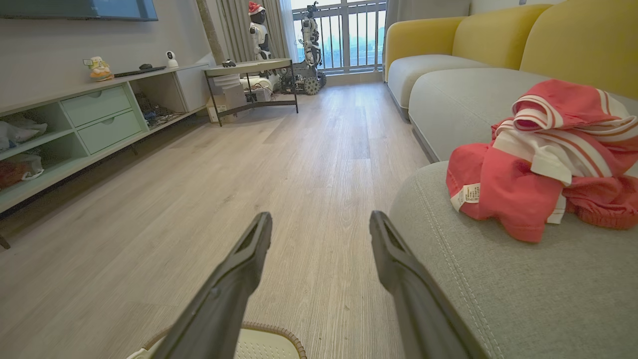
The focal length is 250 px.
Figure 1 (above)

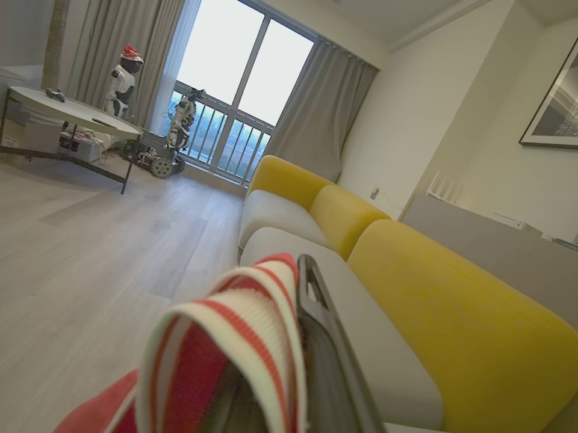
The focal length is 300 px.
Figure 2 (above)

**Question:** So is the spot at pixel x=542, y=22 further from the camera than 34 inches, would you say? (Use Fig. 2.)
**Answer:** Yes.

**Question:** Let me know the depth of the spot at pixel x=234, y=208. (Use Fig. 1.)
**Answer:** About 41.3 inches from the camera.

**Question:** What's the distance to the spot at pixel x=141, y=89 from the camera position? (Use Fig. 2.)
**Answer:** Somewhere near 127.4 inches.

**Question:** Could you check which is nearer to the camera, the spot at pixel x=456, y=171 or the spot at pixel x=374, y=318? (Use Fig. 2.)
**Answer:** That's the spot at pixel x=374, y=318.

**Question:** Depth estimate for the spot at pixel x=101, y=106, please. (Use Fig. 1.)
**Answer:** The camera is 53.2 inches from the spot at pixel x=101, y=106.

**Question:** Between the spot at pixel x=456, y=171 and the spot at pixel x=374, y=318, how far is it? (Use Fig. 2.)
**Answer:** Best guess: 54.2 inches.

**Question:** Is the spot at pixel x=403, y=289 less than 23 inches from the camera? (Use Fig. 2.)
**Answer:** No.

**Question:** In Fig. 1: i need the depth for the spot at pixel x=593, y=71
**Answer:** Approximately 35.1 inches.

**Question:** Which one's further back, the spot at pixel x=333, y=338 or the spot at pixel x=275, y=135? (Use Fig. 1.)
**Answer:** It's the spot at pixel x=275, y=135.

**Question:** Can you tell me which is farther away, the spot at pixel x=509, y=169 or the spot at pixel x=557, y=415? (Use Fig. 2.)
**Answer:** That would be the spot at pixel x=509, y=169.

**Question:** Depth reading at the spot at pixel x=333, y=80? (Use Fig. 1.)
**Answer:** Roughly 137.5 inches.

